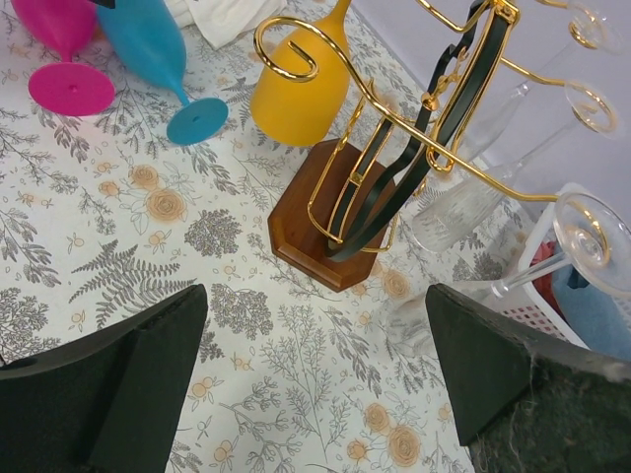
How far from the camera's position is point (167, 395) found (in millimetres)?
111

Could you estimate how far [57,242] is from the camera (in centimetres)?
35.5

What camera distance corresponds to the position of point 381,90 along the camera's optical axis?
2.154ft

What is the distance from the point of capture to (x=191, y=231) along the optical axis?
0.412 meters

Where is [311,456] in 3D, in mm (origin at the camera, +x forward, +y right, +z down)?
(363, -7, 204)

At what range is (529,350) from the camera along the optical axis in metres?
0.081

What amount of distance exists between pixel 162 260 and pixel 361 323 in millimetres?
227

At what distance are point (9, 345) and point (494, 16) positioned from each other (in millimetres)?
439

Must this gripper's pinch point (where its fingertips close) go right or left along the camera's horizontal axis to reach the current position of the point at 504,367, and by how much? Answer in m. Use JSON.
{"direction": "right", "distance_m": 0.043}

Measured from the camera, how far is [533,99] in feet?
2.016

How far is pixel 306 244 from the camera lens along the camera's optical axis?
444 mm

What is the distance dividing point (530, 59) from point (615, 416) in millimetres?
681

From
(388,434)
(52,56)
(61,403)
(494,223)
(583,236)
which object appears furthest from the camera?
(494,223)

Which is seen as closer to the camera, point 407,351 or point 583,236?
point 583,236

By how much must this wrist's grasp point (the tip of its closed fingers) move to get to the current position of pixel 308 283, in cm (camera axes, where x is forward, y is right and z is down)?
(29.1, -1.2, 3.0)

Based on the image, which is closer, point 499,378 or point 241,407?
point 499,378

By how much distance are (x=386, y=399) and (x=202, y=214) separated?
286mm

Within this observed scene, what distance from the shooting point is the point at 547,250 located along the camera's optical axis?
0.536 metres

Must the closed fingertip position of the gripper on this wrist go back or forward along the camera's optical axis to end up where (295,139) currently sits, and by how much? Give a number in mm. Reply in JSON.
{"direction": "forward", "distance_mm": 221}

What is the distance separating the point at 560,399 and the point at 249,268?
373 millimetres

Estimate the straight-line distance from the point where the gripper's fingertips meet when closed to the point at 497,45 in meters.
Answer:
0.208

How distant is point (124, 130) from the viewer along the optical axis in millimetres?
432

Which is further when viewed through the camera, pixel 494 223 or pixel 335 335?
pixel 494 223

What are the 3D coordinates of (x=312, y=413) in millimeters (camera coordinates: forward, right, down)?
(380, -7, 170)

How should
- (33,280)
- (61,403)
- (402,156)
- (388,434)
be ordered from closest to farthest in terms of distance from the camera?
(61,403) → (402,156) → (33,280) → (388,434)

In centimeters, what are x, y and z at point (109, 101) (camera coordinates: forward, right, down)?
(41.4, -22.7, -15.1)

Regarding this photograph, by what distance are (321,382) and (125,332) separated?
0.332m
